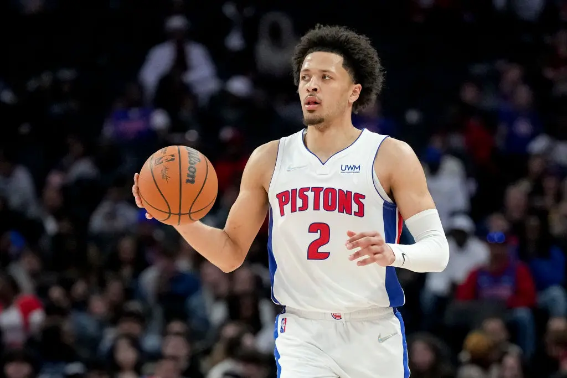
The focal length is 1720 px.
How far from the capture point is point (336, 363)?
9273mm

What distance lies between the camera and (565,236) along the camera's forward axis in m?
19.7

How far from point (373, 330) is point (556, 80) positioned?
54.8ft

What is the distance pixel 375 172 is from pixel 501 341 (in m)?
7.38

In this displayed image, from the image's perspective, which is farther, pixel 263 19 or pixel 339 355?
pixel 263 19

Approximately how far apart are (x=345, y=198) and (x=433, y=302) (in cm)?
930

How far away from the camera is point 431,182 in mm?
21828

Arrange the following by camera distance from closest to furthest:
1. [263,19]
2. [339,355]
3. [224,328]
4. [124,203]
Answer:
1. [339,355]
2. [224,328]
3. [124,203]
4. [263,19]

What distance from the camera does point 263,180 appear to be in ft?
33.5

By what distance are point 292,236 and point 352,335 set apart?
70 cm

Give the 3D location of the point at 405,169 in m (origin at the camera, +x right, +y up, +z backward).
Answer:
(0.68, 0.11, -9.58)

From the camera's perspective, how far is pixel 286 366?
30.6 feet

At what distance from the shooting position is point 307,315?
31.5ft

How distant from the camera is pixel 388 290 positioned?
962cm

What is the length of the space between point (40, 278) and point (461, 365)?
613 centimetres

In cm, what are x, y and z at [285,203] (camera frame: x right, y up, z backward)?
(1, -9, -978)

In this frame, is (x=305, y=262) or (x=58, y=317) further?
(x=58, y=317)

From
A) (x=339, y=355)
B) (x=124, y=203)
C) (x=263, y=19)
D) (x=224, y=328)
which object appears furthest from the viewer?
(x=263, y=19)

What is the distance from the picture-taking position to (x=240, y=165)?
22.4 m

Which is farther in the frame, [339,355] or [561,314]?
[561,314]

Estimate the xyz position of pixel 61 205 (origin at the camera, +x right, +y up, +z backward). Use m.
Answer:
(-2.94, -0.21, -22.66)

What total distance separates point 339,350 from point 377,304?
0.40 m

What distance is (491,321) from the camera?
17.0m
